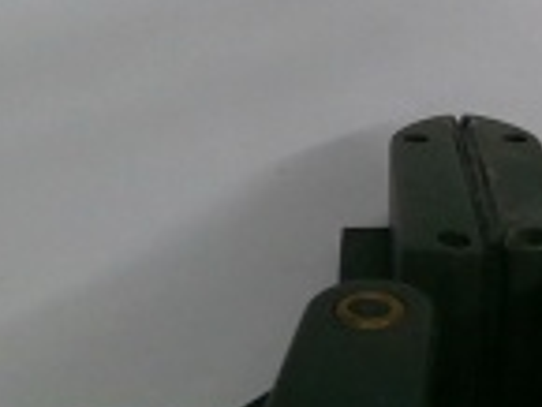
**Question:** Camera distance of pixel [76, 31]? Report lengths in centimetres. Round it. Leave out the unit.
**Answer:** 12

**Question:** distance from camera to pixel [248, 140]? Report lengths in centimetres. Round it. Leave out the unit.
**Answer:** 12

**Question:** What's the z-distance of pixel [457, 39] from the camera? Report lengths in centimetres. Round it. Leave out the unit.
**Answer:** 12

**Question:** Estimate the real-world distance between pixel [114, 121] and pixel [405, 345]. Report lengths in centimetres. Round it. Leave out the unit.
**Answer:** 7

**Question:** Distance of pixel [177, 54] from the lens? Report lengths in centimetres. Round it. Leave out the unit.
**Answer:** 12

**Question:** From this vantage point, how far off is pixel [405, 345]? Report lengths in centimetres. Round it. Leave out the unit.
**Answer:** 6

**Question:** Find the distance between pixel [114, 121] and the camera. Report lengths in centimetres. Round it. Leave out the unit.
**Answer:** 12

**Question:** What is the depth value of pixel [222, 304]? Report lengths in centimetres. Round it. Leave out the unit.
**Answer:** 11

